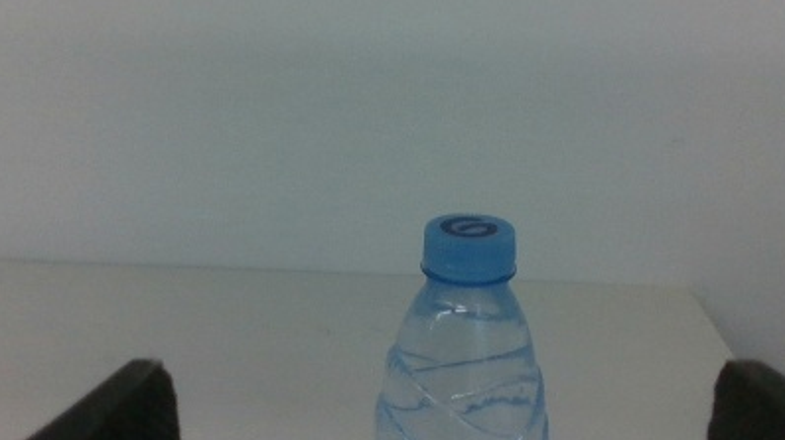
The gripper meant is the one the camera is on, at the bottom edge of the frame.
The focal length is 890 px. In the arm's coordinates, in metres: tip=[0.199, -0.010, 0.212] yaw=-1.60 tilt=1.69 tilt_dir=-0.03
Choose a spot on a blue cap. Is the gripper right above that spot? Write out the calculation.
Blue cap: at (470, 239)
Spot straight below the gripper: below the picture
Gap right in the picture ≈ 0.017 m
Gap up in the picture ≈ 0.178 m
Picture right, in the arm's axes = (cos(yaw), sin(yaw)) = (cos(-1.60), sin(-1.60)) = (-0.029, -1.000)
Picture up, in the arm's axes = (-sin(yaw), cos(yaw)) = (1.000, -0.029)
Move = gap right × picture right + gap up × picture up = 0.017 × (-0.029, -1.000) + 0.178 × (1.000, -0.029) = (0.178, -0.022) m
Target = tip + move = (0.199, -0.010) + (0.178, -0.022) = (0.377, -0.032) m
Distance to move = √(0.178² + (-0.022)²) = 0.179 m
Lined up (within 0.02 m)? 0.179 ≥ 0.02, so no
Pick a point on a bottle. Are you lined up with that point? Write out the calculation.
Bottle: at (462, 409)
Spot straight below the gripper: below the picture
Gap right in the picture ≈ 0.013 m
Gap up in the picture ≈ 0.164 m
Picture right, in the arm's axes = (cos(yaw), sin(yaw)) = (cos(-1.60), sin(-1.60)) = (-0.029, -1.000)
Picture up, in the arm's axes = (-sin(yaw), cos(yaw)) = (1.000, -0.029)
Move = gap right × picture right + gap up × picture up = 0.013 × (-0.029, -1.000) + 0.164 × (1.000, -0.029) = (0.164, -0.018) m
Target = tip + move = (0.199, -0.010) + (0.164, -0.018) = (0.363, -0.028) m
Distance to move = √(0.164² + (-0.018)²) = 0.165 m
Lined up (within 0.02 m)? 0.165 ≥ 0.02, so no
